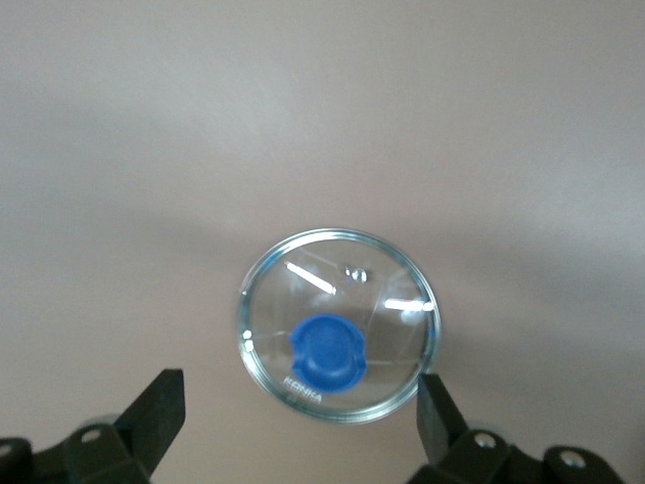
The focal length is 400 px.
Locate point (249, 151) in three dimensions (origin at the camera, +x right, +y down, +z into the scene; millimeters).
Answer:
(-59, -74, 326)

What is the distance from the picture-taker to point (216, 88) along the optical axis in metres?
0.321

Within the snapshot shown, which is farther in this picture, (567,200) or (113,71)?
(113,71)

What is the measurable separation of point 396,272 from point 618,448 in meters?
0.237

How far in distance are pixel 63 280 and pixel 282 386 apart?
0.227m

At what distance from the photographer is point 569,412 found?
32.5 centimetres

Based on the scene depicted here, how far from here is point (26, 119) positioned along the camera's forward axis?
348 millimetres

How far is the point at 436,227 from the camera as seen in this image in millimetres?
316

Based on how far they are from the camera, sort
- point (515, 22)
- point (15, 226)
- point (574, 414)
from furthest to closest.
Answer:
point (15, 226) > point (574, 414) > point (515, 22)

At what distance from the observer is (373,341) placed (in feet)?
1.111

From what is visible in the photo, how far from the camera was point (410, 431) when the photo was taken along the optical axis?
0.348 metres

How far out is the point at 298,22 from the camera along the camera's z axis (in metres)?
0.304

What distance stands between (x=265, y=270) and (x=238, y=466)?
196 millimetres

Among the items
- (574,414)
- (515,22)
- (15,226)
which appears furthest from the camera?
(15,226)

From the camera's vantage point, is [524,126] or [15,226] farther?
[15,226]

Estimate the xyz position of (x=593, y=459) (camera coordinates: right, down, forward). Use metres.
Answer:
(0.067, 0.054, 0.096)

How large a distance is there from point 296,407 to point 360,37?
31.4cm

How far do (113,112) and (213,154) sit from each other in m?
0.094

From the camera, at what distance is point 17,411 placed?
0.402 metres

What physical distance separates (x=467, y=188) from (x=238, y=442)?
308 mm

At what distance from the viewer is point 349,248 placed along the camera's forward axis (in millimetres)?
328

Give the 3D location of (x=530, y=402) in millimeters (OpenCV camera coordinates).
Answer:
(175, 135, 329)

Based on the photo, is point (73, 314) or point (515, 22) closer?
point (515, 22)
